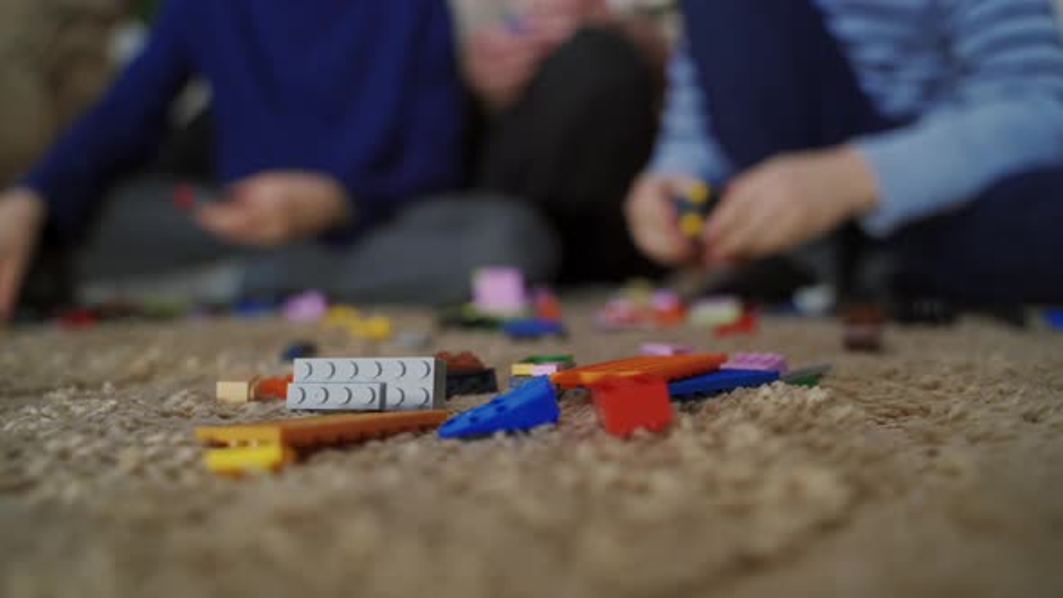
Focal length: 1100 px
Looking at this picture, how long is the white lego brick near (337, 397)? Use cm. 3.2 cm
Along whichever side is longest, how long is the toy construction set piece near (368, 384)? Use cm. 5.4 cm
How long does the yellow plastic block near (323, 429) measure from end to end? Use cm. 7.7 cm
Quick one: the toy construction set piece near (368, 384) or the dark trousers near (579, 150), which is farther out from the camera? The dark trousers
